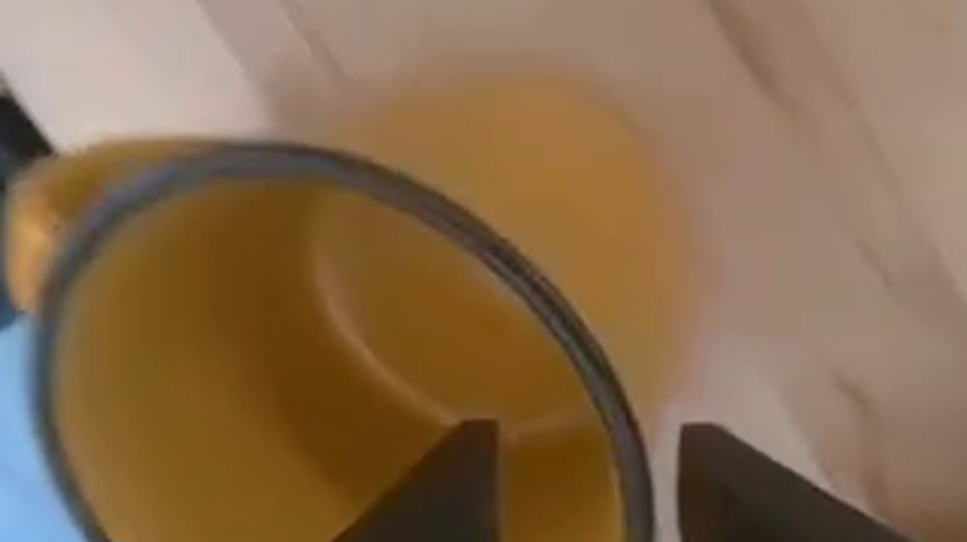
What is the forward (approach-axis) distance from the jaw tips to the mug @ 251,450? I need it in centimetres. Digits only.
7.8
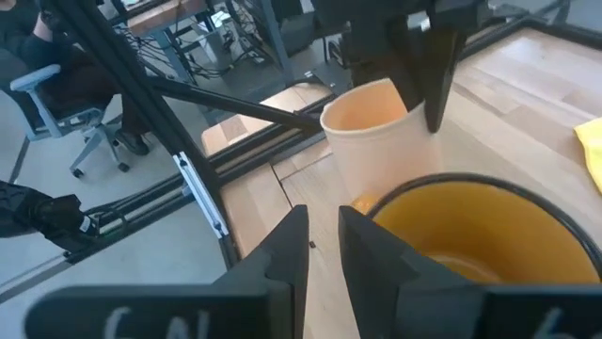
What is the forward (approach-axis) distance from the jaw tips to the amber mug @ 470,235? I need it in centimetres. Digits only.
8.8
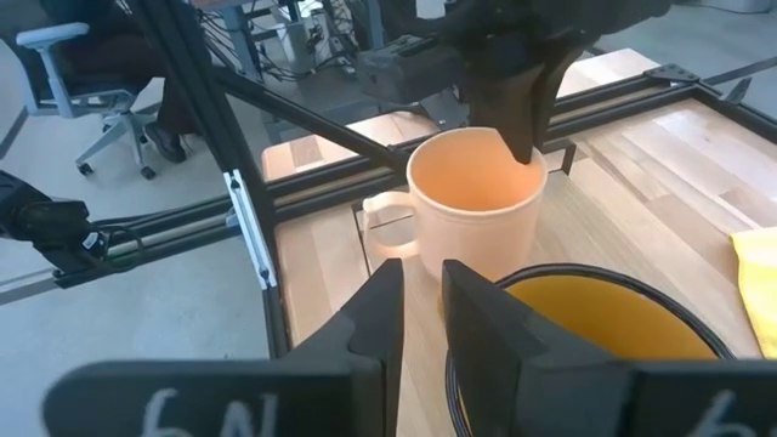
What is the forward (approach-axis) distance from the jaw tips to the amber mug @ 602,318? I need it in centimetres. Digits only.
7.6
